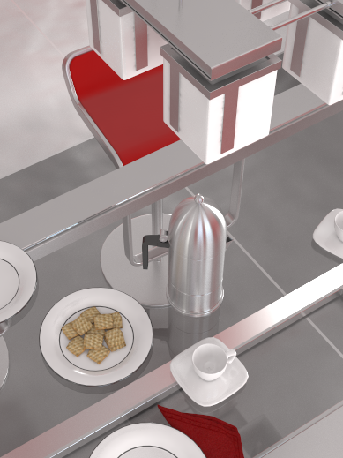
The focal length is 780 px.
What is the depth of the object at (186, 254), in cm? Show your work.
Opposite edges: (198, 193), (198, 316)
True span ≈ 22.5 cm
Apparent span = 316 - 193 = 123 px
Depth = focal length · true span / apparent span = 780 · 22.5 / 123 = 142.7 cm
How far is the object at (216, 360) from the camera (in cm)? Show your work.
Opposite edges: (191, 357), (235, 357)
True span ≈ 7.8 cm
Apparent span = 235 - 191 = 44 px
Depth = focal length · true span / apparent span = 780 · 7.8 / 44 = 138.3 cm
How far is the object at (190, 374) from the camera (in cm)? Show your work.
Opposite edges: (179, 385), (234, 351)
True span ≈ 11.7 cm
Apparent span = √((234 - 179)² + (385 - 351)²) = 65 px
Depth = focal length · true span / apparent span = 780 · 11.7 / 65 = 140.4 cm
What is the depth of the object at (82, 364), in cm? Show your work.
Opposite edges: (40, 337), (153, 337)
True span ≈ 21.4 cm
Apparent span = 153 - 40 = 113 px
Depth = focal length · true span / apparent span = 780 · 21.4 / 113 = 147.7 cm
